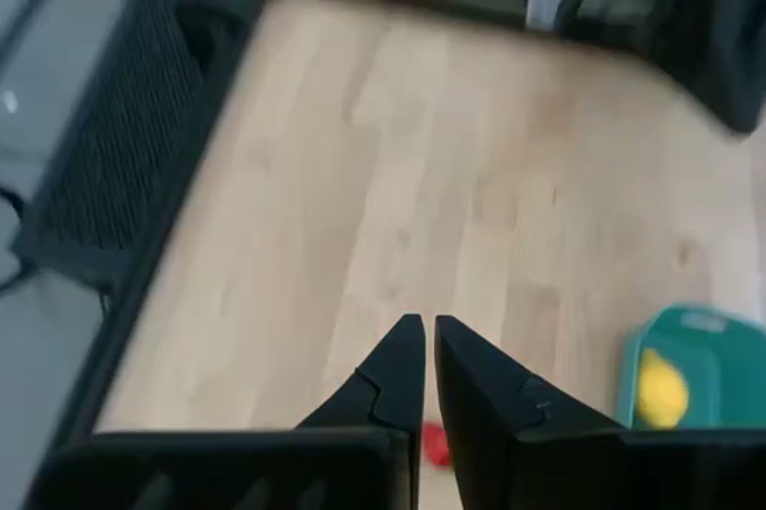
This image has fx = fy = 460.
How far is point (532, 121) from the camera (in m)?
0.469
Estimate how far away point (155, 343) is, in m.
0.372
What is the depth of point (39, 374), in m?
1.065
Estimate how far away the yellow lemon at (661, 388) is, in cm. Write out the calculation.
Physical span ≈ 3.6 cm
Endpoints: (637, 388), (687, 388)
Span in pixels = 687 - 637 = 50 px
Depth = focal length × physical span / span in pixels = 460 × 3.6 / 50 = 33.1 cm
